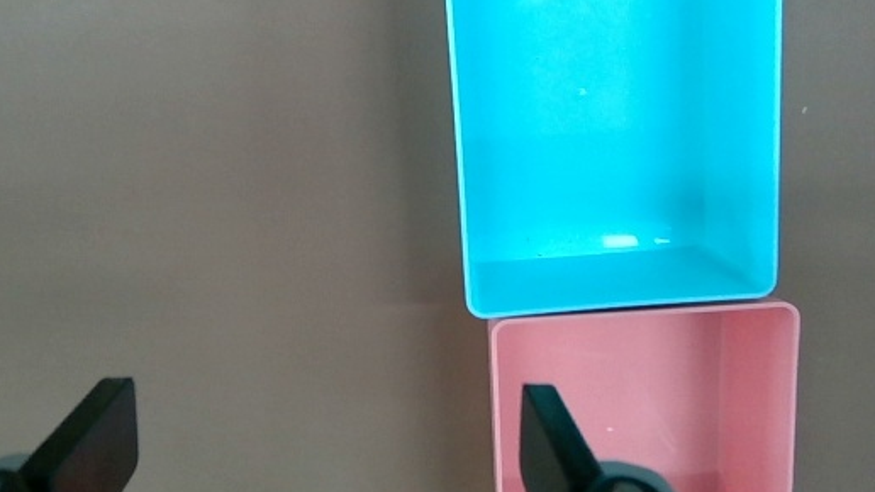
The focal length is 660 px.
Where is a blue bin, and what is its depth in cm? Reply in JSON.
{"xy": [616, 2], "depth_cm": 56.9}
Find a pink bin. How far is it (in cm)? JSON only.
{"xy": [675, 392], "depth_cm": 62.5}
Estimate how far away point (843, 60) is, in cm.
57.0
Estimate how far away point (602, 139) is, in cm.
58.9
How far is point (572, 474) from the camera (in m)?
0.114
